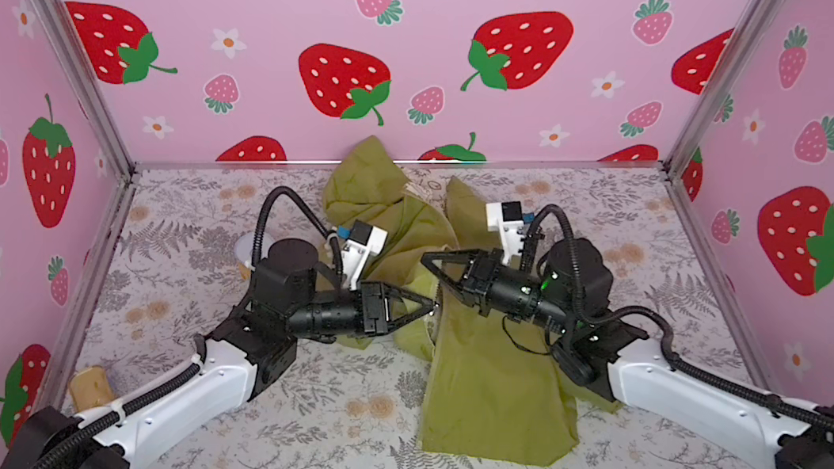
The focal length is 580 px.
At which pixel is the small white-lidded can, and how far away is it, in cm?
(244, 252), 102.5 cm
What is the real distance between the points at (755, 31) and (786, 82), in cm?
11.7
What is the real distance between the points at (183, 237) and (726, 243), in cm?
105.3
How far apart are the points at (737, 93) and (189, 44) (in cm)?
102.9
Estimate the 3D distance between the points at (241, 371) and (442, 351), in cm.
40.8
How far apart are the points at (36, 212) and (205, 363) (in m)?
0.578
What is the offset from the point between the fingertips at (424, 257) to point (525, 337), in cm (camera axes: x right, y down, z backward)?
11.9, 9.4, 5.8
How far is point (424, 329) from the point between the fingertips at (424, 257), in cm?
17.6
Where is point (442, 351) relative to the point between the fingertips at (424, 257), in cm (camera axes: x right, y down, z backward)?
4.2, 15.6, -13.9
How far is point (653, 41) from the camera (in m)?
1.058
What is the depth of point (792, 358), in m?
0.938
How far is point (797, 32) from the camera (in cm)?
92.7
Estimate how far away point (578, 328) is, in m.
0.646
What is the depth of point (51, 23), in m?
0.971
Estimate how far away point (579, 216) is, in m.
1.160
